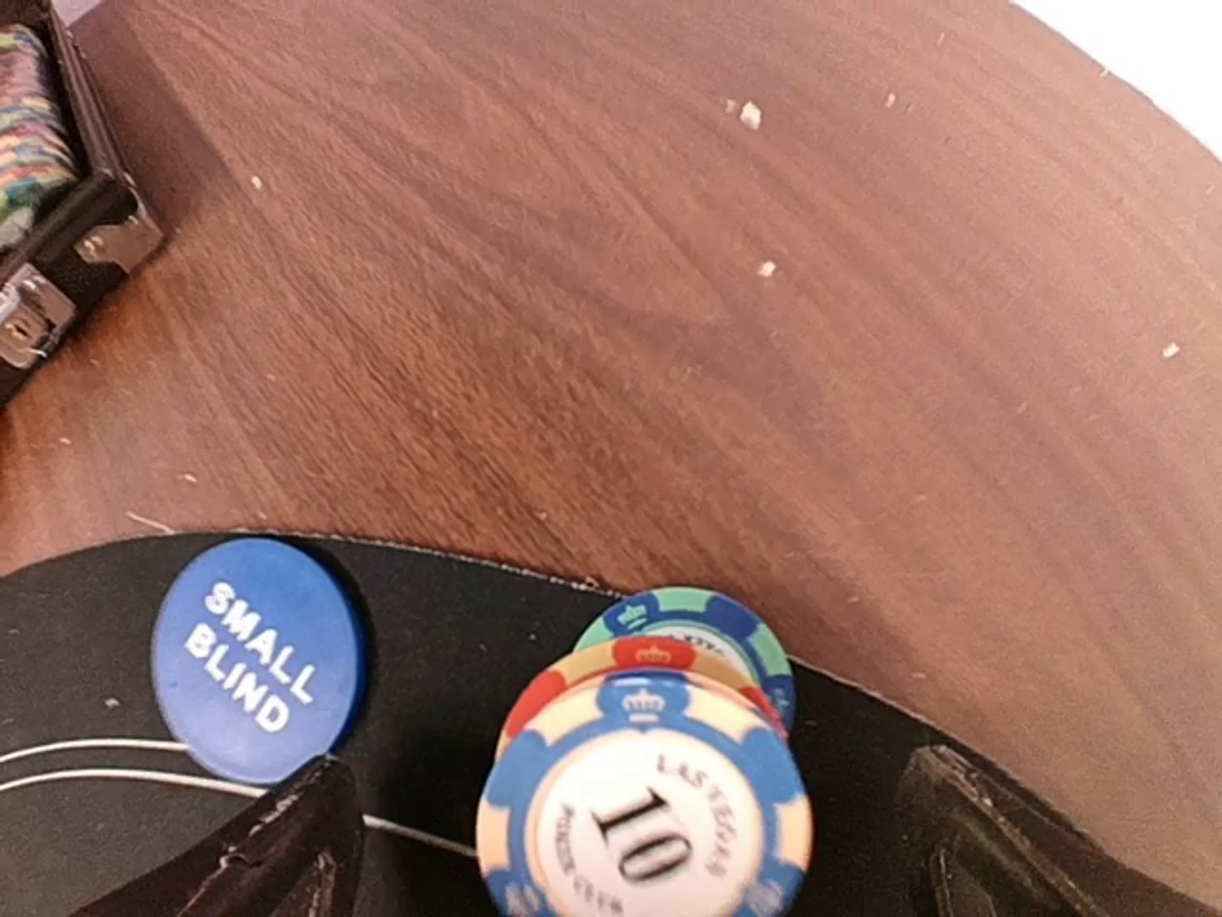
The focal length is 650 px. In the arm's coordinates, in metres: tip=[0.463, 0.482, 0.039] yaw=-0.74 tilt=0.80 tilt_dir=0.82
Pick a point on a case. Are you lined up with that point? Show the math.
Case: at (100, 234)
Where the gripper would land, going straight down: (630, 801)
Offset right in the picture ≈ -0.138 m
Offset up in the picture ≈ 0.120 m
Picture right, in the arm's axes = (cos(yaw), sin(yaw)) = (cos(-0.74), sin(-0.74)) = (0.738, -0.674)
Picture up, in the arm's axes = (-sin(yaw), cos(yaw)) = (0.674, 0.738)
Move = offset right × picture right + offset up × picture up = -0.138 × (0.738, -0.674) + 0.120 × (0.674, 0.738) = (-0.021, 0.182) m
New position = tip + move = (0.463, 0.482) + (-0.021, 0.182) = (0.442, 0.664) m
Distance to move = √((-0.021)² + 0.182²) = 0.183 m
Lined up (within 0.02 m)? 0.183 ≥ 0.02, so no
